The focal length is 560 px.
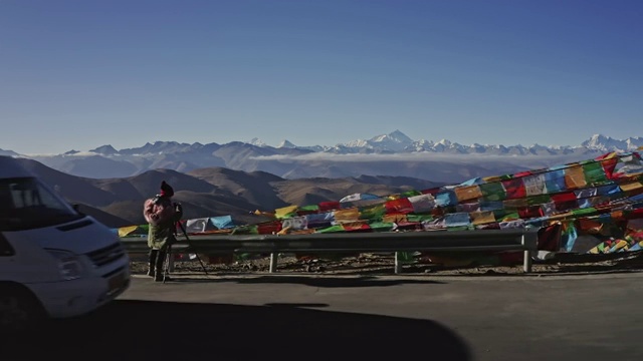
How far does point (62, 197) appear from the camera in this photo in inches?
271

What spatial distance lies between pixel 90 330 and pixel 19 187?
1789 mm

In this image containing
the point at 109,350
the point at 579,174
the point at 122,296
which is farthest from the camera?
the point at 579,174

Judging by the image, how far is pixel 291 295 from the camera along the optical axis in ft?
25.9

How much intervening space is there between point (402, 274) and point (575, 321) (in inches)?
144

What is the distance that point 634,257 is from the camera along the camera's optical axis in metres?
9.62

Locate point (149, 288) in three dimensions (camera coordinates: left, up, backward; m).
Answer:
(2.73, -1.71, -8.89)

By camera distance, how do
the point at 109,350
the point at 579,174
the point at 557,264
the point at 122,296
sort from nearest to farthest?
the point at 109,350 → the point at 122,296 → the point at 557,264 → the point at 579,174

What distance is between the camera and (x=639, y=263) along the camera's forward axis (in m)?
9.22

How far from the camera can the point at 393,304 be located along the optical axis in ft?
23.3

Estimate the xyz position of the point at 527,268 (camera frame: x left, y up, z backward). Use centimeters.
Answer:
(-323, -138, -880)

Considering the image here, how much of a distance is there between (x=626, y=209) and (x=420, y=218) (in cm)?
411

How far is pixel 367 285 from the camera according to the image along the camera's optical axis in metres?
8.43

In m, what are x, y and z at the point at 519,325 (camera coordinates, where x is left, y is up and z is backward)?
(-2.10, -1.54, -5.95)

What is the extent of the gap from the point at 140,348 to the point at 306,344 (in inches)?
63.4

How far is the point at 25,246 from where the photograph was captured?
17.9ft

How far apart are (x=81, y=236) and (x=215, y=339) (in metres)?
1.76

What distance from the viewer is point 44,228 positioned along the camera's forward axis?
5.73 meters

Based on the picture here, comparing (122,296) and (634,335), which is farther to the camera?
(122,296)

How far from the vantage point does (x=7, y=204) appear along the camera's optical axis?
19.5 ft

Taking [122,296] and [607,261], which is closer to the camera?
[122,296]

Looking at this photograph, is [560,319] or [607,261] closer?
[560,319]

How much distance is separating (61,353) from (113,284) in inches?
36.4
